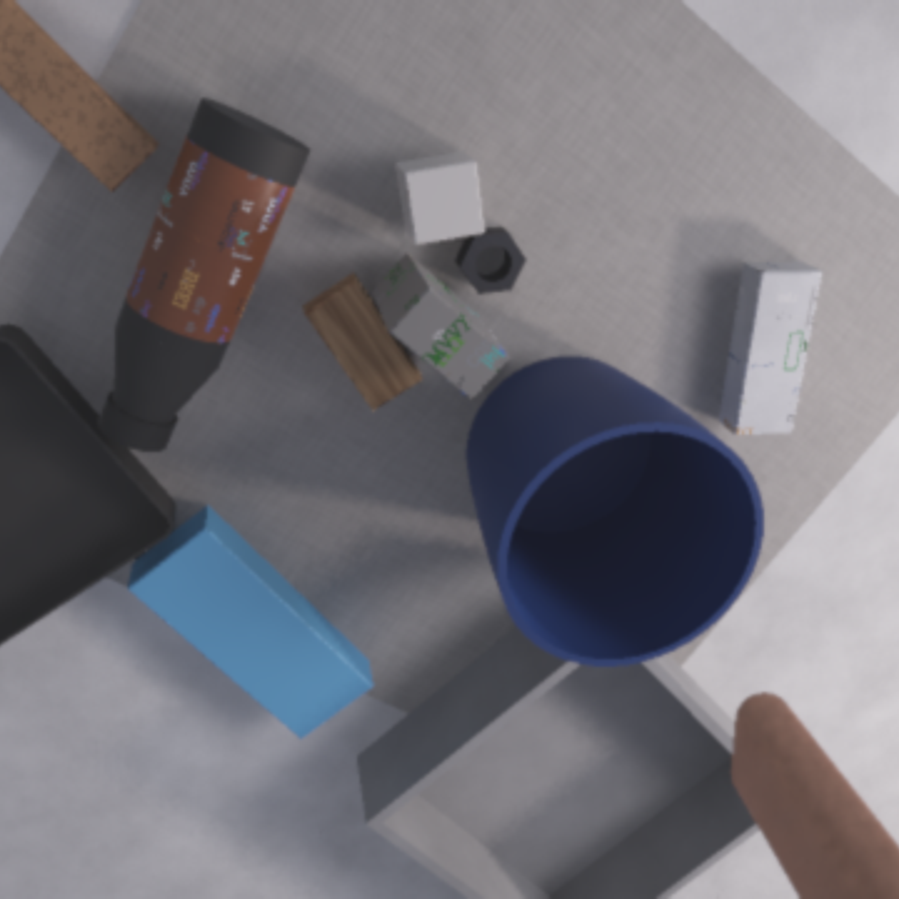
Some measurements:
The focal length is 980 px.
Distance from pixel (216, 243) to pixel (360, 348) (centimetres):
8.4cm
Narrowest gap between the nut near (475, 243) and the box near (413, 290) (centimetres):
0.8cm
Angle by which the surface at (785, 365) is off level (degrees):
0°
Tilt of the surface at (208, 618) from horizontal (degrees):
0°
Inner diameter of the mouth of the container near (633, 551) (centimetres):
10.4cm
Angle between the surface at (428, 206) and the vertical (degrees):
90°
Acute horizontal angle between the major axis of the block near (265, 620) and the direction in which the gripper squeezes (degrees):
53°
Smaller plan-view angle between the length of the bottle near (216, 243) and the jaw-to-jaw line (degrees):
64°
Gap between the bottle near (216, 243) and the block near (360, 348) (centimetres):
2.5cm
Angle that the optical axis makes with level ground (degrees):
64°
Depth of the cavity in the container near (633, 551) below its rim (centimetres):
9.7cm
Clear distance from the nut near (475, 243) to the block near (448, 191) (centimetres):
0.4cm
